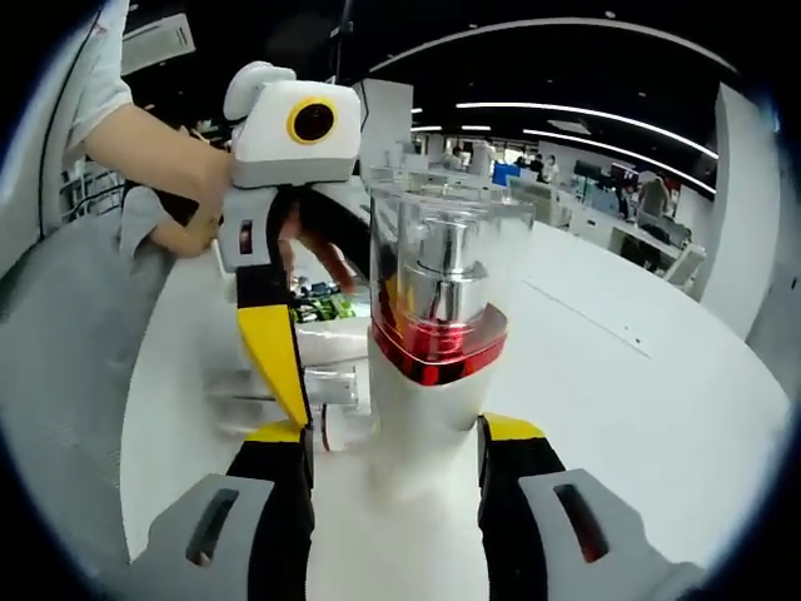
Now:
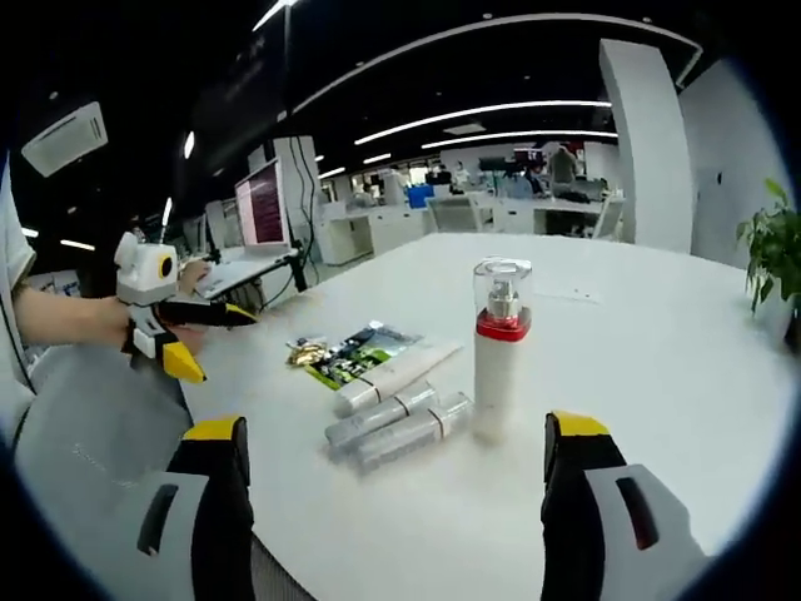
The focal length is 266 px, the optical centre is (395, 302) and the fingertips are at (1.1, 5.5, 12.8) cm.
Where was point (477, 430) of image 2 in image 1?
[373, 461]
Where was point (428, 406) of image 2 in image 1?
[328, 400]
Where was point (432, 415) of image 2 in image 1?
[322, 413]
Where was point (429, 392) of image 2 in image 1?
[341, 376]
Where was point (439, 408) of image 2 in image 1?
[341, 409]
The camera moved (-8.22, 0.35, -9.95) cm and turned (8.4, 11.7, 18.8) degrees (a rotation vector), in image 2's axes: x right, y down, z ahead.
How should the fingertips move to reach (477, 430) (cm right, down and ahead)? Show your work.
Same point in image 1: (373, 461)
Lens distortion: large, but it has little effect on this depth
Without the rotation = (373, 461) rotated by (-8.4, -11.7, -18.8) degrees = (379, 531)
Parallax in y = 531 - 430 = 101 px
Pixels from centre = 531 - 302 = 229 px
Depth = (focal length · move down - pixels from centre · move ahead) / parallax = (266 · 0.35 - 229 · (-9.95)) / 101 = (93.1 - (-2278.55)) / 101 = 2371.65 / 101 = 23.5 cm
Right of the camera ≈ 8.2 cm
Down from the camera ≈ 12.8 cm
From the fingertips = (right, down, depth) - fingertips = (8.2, 12.8, 23.5) - (1.1, 5.5, 12.8) = (7.1, 7.3, 10.7) cm
If I closed now, would that point be between the fingertips? no
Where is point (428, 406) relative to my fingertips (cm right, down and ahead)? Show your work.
Same point in image 1: (328, 400)
Lens distortion: small
Without the rotation = (328, 400) rotated by (-8.4, -11.7, -18.8) degrees = (308, 484)
Parallax in x = 308 - 428 = -120 px
Pixels from centre = 308 - 395 = -87 px
Depth = (focal length · move right - pixels from centre · move ahead) / parallax = (266 · (-8.22) - (-87) · (-9.95)) / (-120) = (-2186.52 - 865.65) / (-120) = -3052.17 / (-120) = 25.4 cm
Right of the camera ≈ 3.4 cm
Down from the camera ≈ 10.6 cm
From the fingertips = (right, down, depth) - fingertips = (3.4, 10.6, 25.4) - (1.1, 5.5, 12.8) = (2.3, 5.1, 12.6) cm
If I closed now, would that point be between the fingertips? no
